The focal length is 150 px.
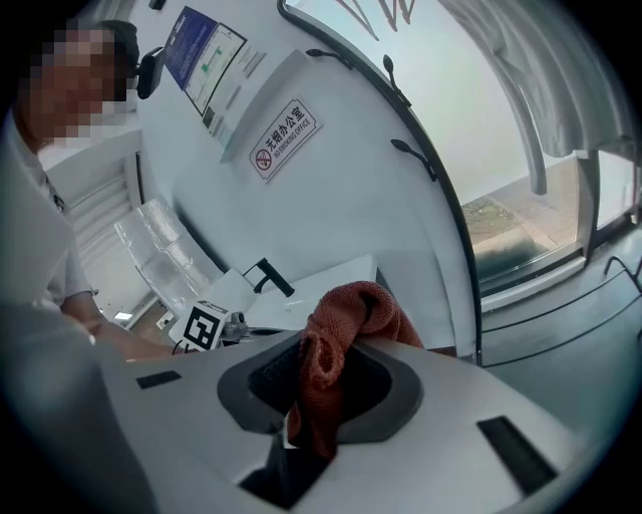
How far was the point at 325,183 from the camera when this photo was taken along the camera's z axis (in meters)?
0.393

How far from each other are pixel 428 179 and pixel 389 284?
0.347 meters

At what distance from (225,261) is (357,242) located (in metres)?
0.812

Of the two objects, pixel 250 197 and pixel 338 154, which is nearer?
pixel 338 154

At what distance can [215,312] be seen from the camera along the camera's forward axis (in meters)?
0.187

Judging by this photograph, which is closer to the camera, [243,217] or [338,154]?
[338,154]

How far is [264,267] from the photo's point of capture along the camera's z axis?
0.553 metres

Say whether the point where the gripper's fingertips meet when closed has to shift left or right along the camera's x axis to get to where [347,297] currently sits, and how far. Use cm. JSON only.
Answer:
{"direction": "right", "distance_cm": 2.4}

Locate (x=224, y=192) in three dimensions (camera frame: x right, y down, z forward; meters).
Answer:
(-0.407, -0.263, 0.550)

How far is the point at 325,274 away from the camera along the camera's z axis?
20.45 inches

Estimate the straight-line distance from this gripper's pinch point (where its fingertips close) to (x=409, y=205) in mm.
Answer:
359

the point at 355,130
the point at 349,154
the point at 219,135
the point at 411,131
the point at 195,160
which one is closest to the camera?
the point at 411,131

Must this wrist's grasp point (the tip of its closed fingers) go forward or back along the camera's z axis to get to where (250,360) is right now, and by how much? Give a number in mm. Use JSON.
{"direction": "back", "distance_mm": 47}

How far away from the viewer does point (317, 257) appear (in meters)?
0.551

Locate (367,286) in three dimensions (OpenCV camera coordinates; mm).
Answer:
(30, 21, 95)

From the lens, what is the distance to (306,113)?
11.87 inches

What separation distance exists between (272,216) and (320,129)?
1.074 feet

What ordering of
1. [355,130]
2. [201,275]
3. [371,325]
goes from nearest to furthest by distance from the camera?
[371,325] < [355,130] < [201,275]

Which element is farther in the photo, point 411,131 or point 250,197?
point 250,197

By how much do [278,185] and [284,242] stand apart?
214 millimetres

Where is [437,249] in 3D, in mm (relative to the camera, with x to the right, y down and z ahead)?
(318, -14, 352)

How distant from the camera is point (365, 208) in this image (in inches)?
15.21

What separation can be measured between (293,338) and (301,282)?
1.730 feet

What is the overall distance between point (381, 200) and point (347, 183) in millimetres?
98

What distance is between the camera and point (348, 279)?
1.356ft

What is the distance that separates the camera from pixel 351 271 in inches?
17.00

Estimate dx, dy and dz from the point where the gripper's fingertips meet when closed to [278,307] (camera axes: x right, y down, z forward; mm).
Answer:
(-166, 163, 480)
